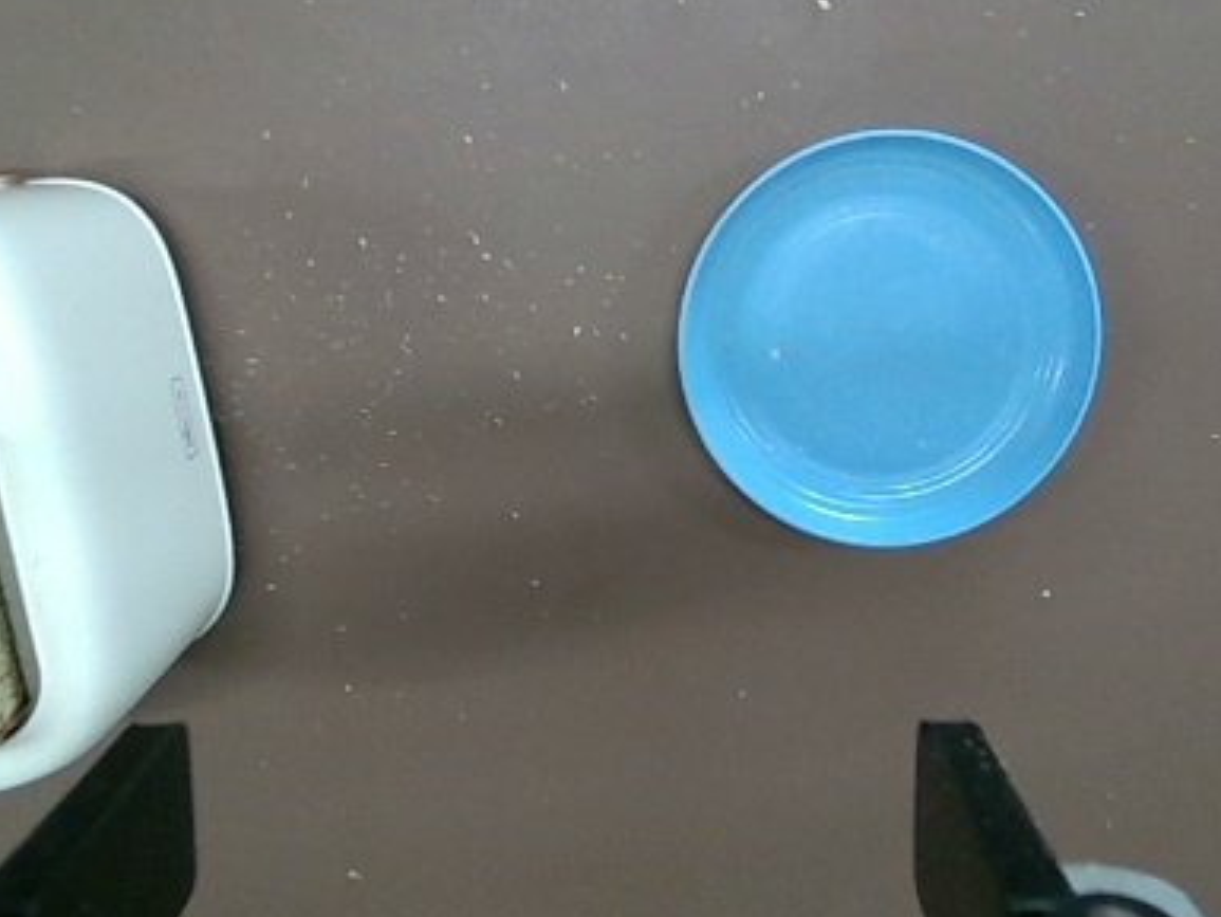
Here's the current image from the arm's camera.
(1) If arms enter from the left and right edges of the photo and the nearer arm always does the grasp, should the right arm take the toaster?
Solution: no
(2) If the camera pans left, does the toaster leave the frame earlier or later than whatever is at the centre right now?
Solution: later
